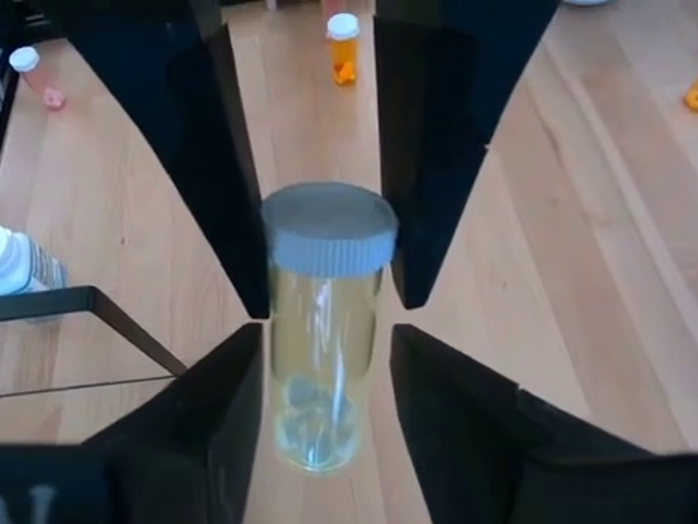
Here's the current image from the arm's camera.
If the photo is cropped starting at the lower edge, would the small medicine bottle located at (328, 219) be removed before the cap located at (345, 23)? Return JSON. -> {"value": "yes"}
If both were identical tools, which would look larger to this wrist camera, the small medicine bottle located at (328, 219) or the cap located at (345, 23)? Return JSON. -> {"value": "the small medicine bottle"}
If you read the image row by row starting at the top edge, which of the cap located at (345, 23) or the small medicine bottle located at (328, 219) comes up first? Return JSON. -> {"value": "the cap"}
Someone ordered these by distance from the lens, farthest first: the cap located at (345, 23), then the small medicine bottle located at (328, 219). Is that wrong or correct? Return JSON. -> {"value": "correct"}
